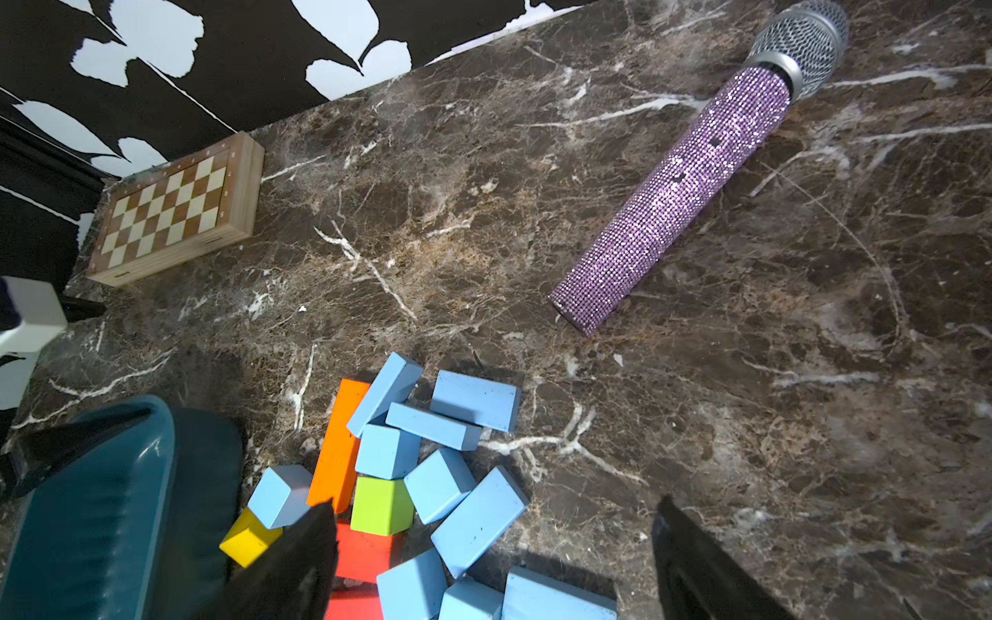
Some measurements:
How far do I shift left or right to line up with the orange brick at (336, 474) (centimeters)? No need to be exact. 12 centimeters left
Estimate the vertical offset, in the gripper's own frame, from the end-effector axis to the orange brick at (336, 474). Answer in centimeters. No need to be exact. 13 centimeters down
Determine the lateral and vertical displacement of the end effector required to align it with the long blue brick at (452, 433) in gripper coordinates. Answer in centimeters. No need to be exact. 3 centimeters left, then 8 centimeters down
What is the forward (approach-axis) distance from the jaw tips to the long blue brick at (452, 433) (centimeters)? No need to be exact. about 11 centimeters
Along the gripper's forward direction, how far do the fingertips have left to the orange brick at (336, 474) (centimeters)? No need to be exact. about 12 centimeters
